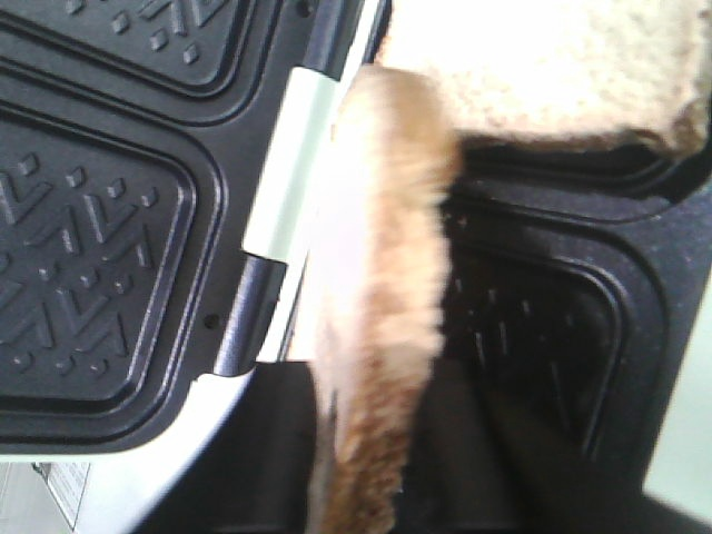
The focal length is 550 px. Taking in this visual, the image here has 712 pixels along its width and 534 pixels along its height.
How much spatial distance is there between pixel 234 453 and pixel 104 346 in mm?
146

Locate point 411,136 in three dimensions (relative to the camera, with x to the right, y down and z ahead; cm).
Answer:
(1.2, -2.4, 11.2)

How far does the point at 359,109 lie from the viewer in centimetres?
11.4

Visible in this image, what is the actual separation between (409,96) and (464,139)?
0.187ft

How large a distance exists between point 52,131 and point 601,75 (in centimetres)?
17.2

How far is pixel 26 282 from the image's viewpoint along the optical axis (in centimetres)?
19.1

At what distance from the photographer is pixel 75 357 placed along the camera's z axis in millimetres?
205

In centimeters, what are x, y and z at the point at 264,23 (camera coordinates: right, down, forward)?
(-3.5, -9.1, 21.7)

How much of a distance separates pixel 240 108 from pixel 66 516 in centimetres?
39.5

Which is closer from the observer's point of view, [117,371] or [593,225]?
[593,225]

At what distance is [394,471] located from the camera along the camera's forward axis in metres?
0.106

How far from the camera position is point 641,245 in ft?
0.435

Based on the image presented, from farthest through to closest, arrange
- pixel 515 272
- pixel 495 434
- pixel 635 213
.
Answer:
pixel 515 272
pixel 635 213
pixel 495 434

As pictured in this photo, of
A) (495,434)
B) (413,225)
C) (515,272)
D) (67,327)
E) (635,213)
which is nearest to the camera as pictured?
(495,434)

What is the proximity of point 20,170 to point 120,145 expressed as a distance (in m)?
0.033

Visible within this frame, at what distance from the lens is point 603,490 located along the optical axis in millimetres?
74

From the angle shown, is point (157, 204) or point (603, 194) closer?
point (603, 194)

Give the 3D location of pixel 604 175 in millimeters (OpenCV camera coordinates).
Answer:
(65, -20, 142)

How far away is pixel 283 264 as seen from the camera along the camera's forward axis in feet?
0.739

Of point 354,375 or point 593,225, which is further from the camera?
point 593,225

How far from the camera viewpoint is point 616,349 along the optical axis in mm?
133

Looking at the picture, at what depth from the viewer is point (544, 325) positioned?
14.7cm

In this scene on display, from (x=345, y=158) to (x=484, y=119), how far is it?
0.067 metres
